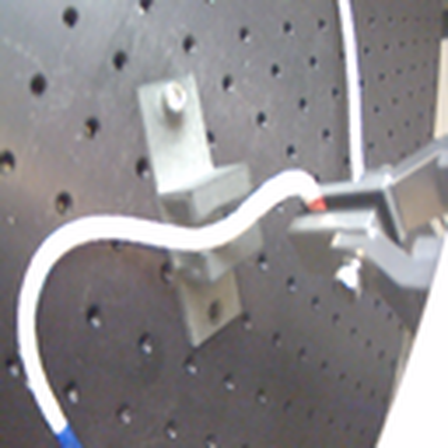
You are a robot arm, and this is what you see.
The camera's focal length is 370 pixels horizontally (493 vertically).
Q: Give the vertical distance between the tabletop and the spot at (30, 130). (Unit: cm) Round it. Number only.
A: 0
